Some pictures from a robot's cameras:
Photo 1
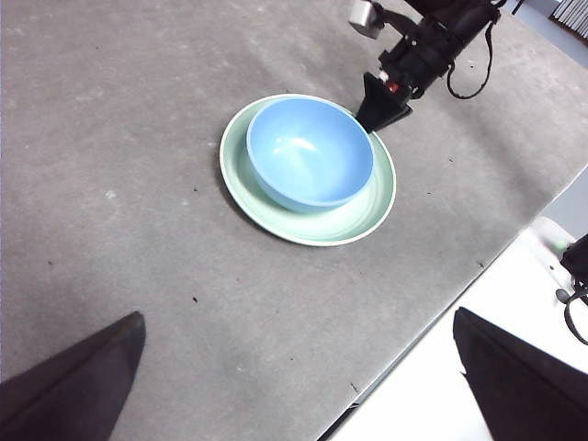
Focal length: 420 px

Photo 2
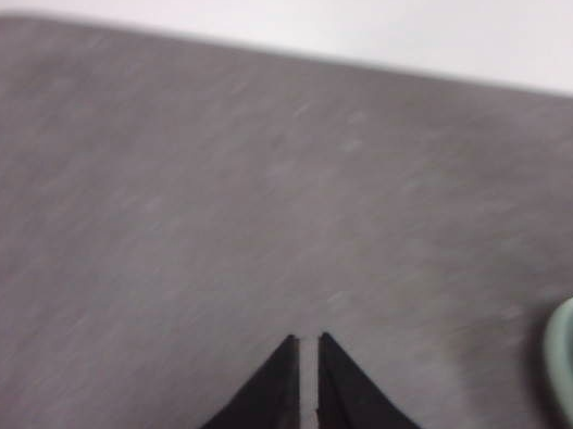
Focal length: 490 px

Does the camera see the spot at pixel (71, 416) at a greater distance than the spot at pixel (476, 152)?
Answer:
No
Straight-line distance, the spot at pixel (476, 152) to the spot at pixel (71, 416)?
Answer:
About 45.7cm
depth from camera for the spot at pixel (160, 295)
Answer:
About 29.0cm
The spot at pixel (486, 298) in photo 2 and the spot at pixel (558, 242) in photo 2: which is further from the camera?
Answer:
The spot at pixel (558, 242) in photo 2
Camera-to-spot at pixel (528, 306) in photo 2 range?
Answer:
About 33.2cm
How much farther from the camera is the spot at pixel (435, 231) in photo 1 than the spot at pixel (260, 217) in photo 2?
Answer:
12.0cm
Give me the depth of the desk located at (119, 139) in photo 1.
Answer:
About 44.6cm
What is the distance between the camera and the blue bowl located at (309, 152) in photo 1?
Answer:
About 49.9cm
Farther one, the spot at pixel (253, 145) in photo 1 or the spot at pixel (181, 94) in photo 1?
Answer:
The spot at pixel (181, 94) in photo 1
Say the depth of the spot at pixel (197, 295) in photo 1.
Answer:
About 37.0cm
